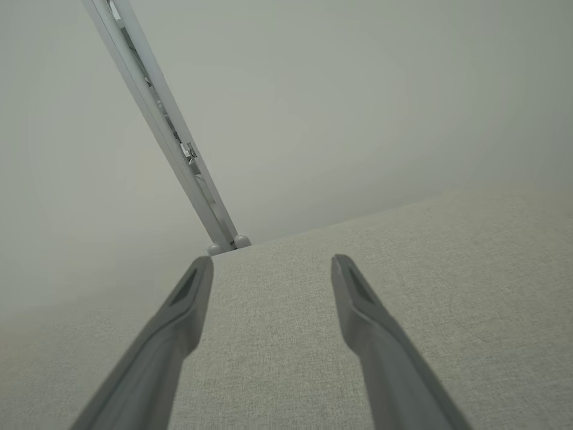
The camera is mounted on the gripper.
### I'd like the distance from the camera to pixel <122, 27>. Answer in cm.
The camera is 53.8 centimetres from pixel <122, 27>.

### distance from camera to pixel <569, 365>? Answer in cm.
Somewhere near 20.0 centimetres.

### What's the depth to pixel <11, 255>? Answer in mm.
Around 789 millimetres.

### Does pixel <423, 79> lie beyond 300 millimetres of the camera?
Yes.

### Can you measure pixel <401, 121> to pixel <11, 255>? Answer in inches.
Best guess: 43.3 inches.

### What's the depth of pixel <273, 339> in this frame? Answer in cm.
Approximately 28.5 centimetres.

